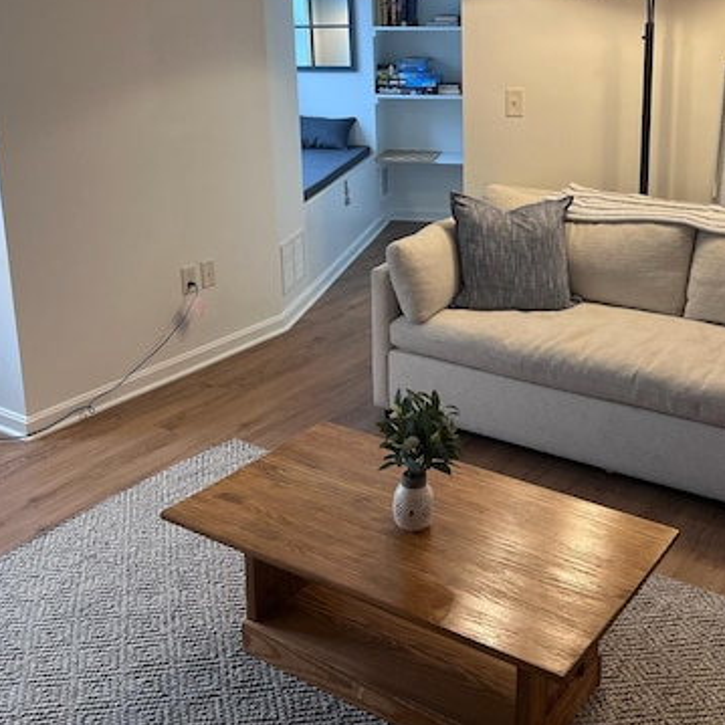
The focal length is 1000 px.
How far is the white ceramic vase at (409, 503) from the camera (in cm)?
215.8
